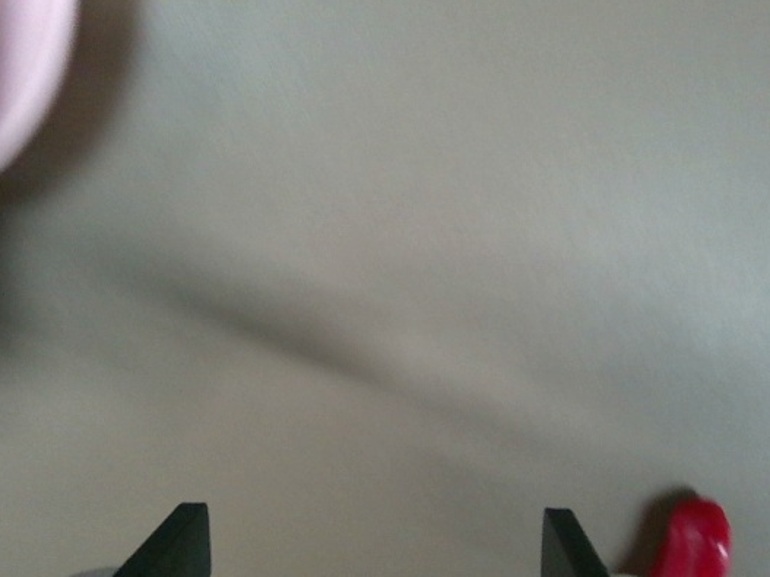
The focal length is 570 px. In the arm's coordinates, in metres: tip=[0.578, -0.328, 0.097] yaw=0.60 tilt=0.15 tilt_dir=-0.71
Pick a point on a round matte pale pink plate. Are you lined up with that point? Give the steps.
Round matte pale pink plate: pixel (6, 19)
Going straight down, the gripper lands at: (381, 411)
Gap right in the picture ≈ -0.134 m
Gap up in the picture ≈ 0.164 m
Picture right, in the arm's axes = (cos(yaw), sin(yaw)) = (cos(0.60), sin(0.60)) = (0.825, 0.565)
Picture up, in the arm's axes = (-sin(yaw), cos(yaw)) = (-0.565, 0.825)
Move = gap right × picture right + gap up × picture up = -0.134 × (0.825, 0.565) + 0.164 × (-0.565, 0.825) = (-0.203, 0.060) m
New position = tip + move = (0.578, -0.328) + (-0.203, 0.060) = (0.375, -0.268) m
Distance to move = √((-0.203)² + 0.060²) = 0.212 m
Lined up (within 0.02 m)? 0.212 ≥ 0.02, so no
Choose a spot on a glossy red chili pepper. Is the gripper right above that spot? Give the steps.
Glossy red chili pepper: pixel (694, 557)
Going straight down, the gripper lands at: (381, 411)
Gap right in the picture ≈ 0.146 m
Gap up in the picture ≈ -0.071 m
Picture right, in the arm's axes = (cos(yaw), sin(yaw)) = (cos(0.60), sin(0.60)) = (0.825, 0.565)
Picture up, in the arm's axes = (-sin(yaw), cos(yaw)) = (-0.565, 0.825)
Move = gap right × picture right + gap up × picture up = 0.146 × (0.825, 0.565) + (-0.071) × (-0.565, 0.825) = (0.161, 0.024) m
New position = tip + move = (0.578, -0.328) + (0.161, 0.024) = (0.739, -0.304) m
Distance to move = √(0.161² + 0.024²) = 0.163 m
Lined up (within 0.02 m)? 0.163 ≥ 0.02, so no
